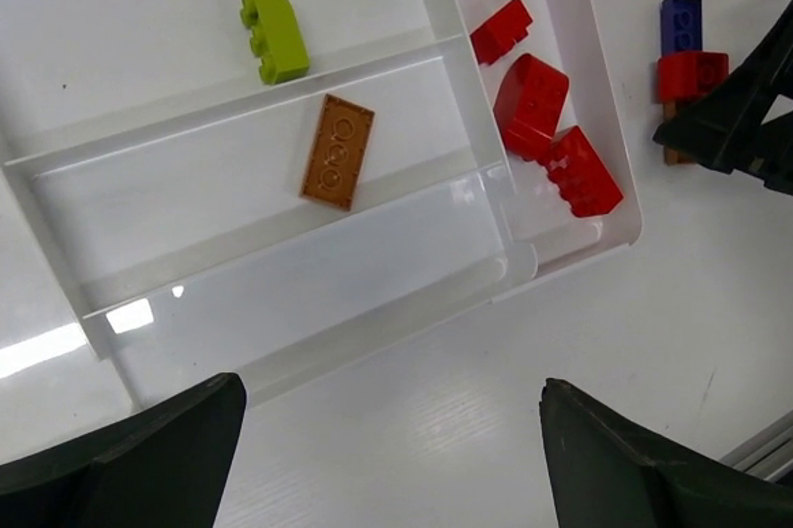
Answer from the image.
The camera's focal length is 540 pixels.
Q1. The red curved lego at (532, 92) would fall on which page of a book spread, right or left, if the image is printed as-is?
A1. right

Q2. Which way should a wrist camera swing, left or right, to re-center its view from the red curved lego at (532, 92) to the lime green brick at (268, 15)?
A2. left

